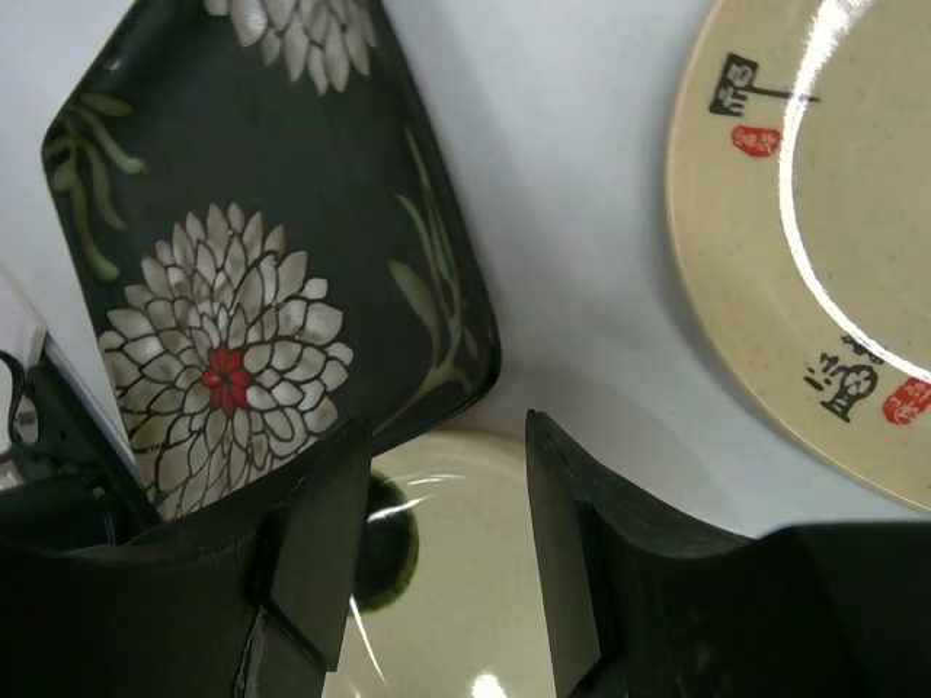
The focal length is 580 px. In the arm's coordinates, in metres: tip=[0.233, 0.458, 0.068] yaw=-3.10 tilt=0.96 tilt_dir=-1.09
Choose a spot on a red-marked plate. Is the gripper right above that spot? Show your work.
Red-marked plate: at (815, 247)
Going straight down, the gripper lands at: (509, 410)
Error right in the picture: about 0.082 m
Error up in the picture: about 0.043 m
Picture right, in the arm's axes = (cos(yaw), sin(yaw)) = (cos(-3.10), sin(-3.10)) = (-0.999, -0.042)
Picture up, in the arm's axes = (-sin(yaw), cos(yaw)) = (0.042, -0.999)
Move = error right * picture right + error up * picture up = 0.082 * (-0.999, -0.042) + 0.043 * (0.042, -0.999) = (-0.080, -0.046) m
Goal = tip + move = (0.233, 0.458) + (-0.080, -0.046) = (0.153, 0.412) m
Distance to move = sqrt((-0.080)^2 + (-0.046)^2) = 0.092 m
Lined up (within 0.02 m)? 0.092 >= 0.02, so no
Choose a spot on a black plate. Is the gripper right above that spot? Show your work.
Black plate: at (278, 247)
Going straight down, the gripper lands at: (509, 410)
Error right in the picture: about -0.086 m
Error up in the picture: about 0.056 m
Picture right, in the arm's axes = (cos(yaw), sin(yaw)) = (cos(-3.10), sin(-3.10)) = (-0.999, -0.042)
Picture up, in the arm's axes = (-sin(yaw), cos(yaw)) = (0.042, -0.999)
Move = error right * picture right + error up * picture up = -0.086 * (-0.999, -0.042) + 0.056 * (0.042, -0.999) = (0.088, -0.052) m
Goal = tip + move = (0.233, 0.458) + (0.088, -0.052) = (0.321, 0.406) m
Distance to move = sqrt(0.088^2 + (-0.052)^2) = 0.102 m
Lined up (within 0.02 m)? 0.102 >= 0.02, so no
